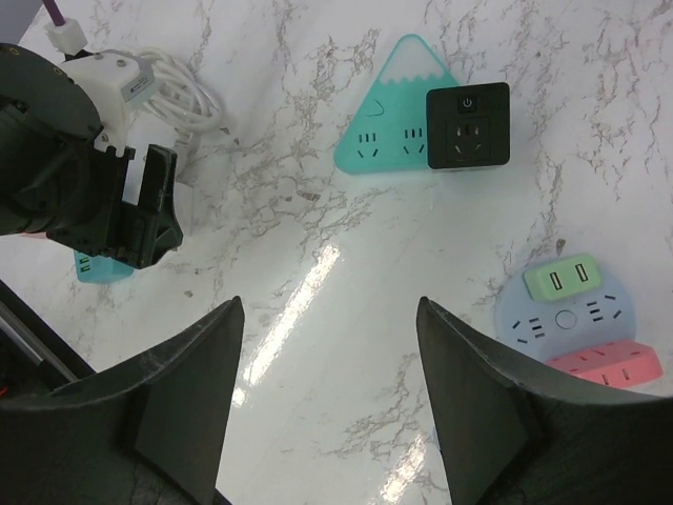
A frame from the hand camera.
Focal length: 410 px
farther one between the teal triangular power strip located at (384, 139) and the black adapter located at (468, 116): The teal triangular power strip.
